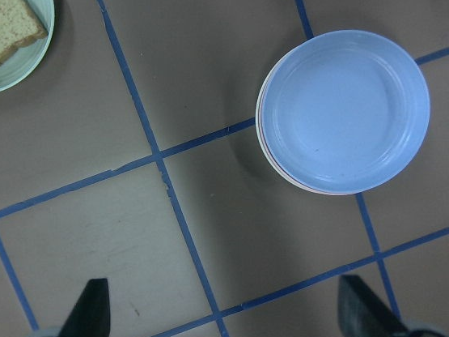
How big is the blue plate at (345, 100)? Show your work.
Actual size ≈ 21.0 cm
Edge pixels: (267, 143), (424, 80)
Size in the image = √((424 − 267)² + (143 − 80)²) = 169 px
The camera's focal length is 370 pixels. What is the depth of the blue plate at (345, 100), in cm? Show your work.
Distance from the camera = focal length × actual size / size in the image = 370 × 21.0 / 169 = 46.0 cm
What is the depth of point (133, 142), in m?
0.496
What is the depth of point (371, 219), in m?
0.519
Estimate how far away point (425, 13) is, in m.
0.492
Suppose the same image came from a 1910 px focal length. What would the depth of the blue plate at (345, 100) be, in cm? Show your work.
Distance from the camera = focal length × actual size / size in the image = 1910 × 21.0 / 169 = 237.3 cm
